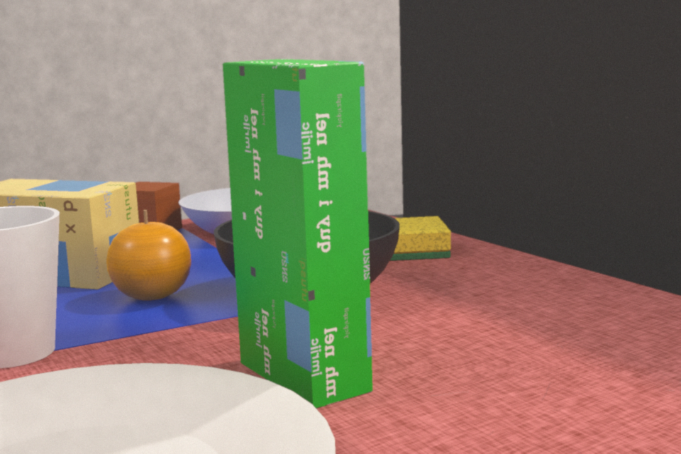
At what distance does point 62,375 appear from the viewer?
1.622 ft

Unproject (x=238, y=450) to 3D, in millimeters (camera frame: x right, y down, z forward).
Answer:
(-47, 104, 424)

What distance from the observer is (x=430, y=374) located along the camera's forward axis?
525 millimetres

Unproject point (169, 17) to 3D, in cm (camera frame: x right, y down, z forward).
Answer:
(-72.7, -89.4, 387.6)

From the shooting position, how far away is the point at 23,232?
0.535m

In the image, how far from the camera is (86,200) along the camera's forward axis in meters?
0.697

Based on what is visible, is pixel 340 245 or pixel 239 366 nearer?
pixel 340 245

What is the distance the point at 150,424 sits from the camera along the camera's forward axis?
460mm

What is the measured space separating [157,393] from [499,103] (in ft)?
1.927

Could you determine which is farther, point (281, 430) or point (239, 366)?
point (239, 366)

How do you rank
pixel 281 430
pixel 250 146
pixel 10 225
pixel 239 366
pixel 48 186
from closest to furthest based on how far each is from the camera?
pixel 281 430, pixel 250 146, pixel 239 366, pixel 10 225, pixel 48 186

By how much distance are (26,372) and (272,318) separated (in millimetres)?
162

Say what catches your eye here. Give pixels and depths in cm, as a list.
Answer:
- box (301, 223): 46.3 cm

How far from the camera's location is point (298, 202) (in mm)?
462

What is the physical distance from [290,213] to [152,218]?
17.05 inches

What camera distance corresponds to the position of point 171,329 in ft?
2.024

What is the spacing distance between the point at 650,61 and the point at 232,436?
534 millimetres

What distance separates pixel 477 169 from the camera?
100.4cm
